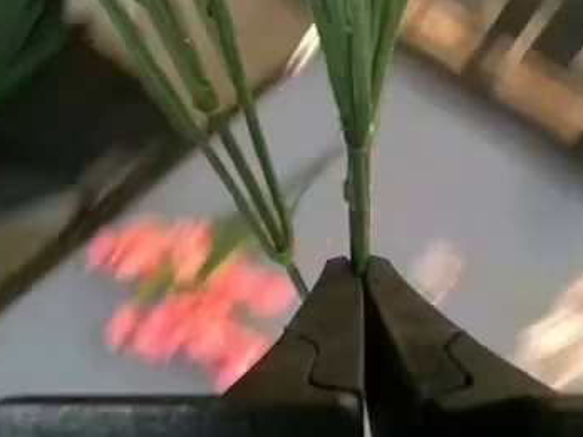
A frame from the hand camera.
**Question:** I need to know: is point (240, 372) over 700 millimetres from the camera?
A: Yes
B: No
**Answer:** B

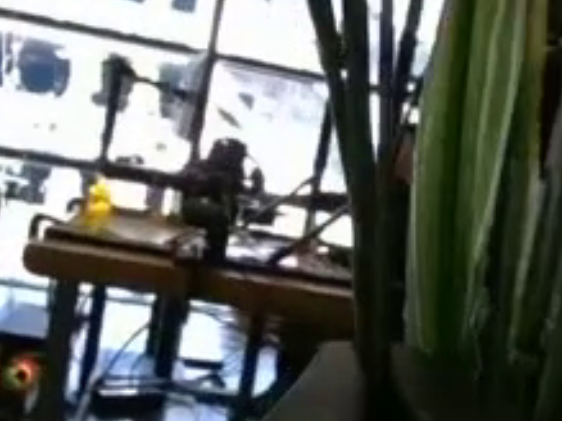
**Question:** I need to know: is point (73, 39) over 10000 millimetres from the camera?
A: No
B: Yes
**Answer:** A

